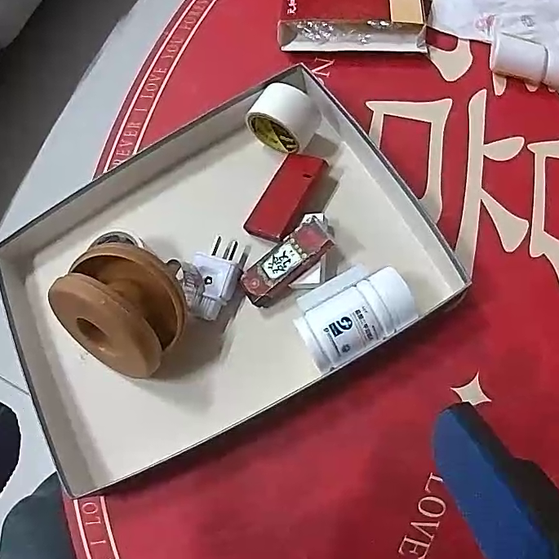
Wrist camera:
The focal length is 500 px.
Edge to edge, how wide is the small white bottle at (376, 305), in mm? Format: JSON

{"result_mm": 38}

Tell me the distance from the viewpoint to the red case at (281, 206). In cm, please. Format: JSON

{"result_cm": 33.6}

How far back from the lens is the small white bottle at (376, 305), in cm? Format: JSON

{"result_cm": 27.9}

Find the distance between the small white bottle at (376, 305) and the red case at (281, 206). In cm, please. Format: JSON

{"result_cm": 9.7}

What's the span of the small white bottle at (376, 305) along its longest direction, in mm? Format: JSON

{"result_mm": 69}

